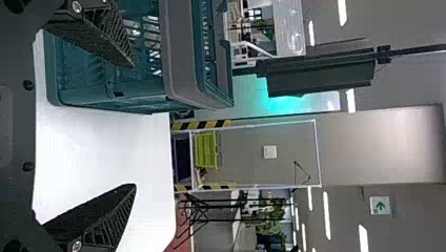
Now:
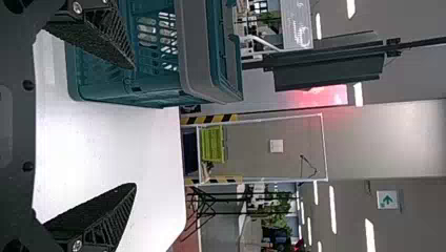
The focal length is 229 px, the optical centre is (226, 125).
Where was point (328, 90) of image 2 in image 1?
[321, 97]
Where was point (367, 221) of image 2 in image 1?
[361, 226]
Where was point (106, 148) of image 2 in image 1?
[89, 155]
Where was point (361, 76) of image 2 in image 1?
[353, 82]
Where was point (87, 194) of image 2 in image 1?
[66, 205]
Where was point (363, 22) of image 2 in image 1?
[355, 29]
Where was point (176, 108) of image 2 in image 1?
[166, 114]
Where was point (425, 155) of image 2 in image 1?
[416, 161]
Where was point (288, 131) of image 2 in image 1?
[282, 137]
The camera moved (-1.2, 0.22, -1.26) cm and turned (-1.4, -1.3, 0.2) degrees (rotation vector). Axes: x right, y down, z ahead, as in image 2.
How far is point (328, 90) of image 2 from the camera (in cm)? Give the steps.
Match in image 1: (321, 97)
Lens distortion: small
Corrected for the turn = (321, 97) rotated by (1.4, 1.3, -0.2) degrees = (327, 91)
Parallax in x = 327 - 328 = -1 px, too small to triangulate
Depth by eye ≈ 222.2 cm
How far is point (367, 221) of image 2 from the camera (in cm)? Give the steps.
Match in image 1: (361, 226)
Lens distortion: small
Corrected for the turn = (361, 226) rotated by (1.4, 1.3, -0.2) degrees = (367, 220)
Parallax in y = 220 - 221 = -1 px, too small to triangulate
Depth by eye ≈ 350.2 cm
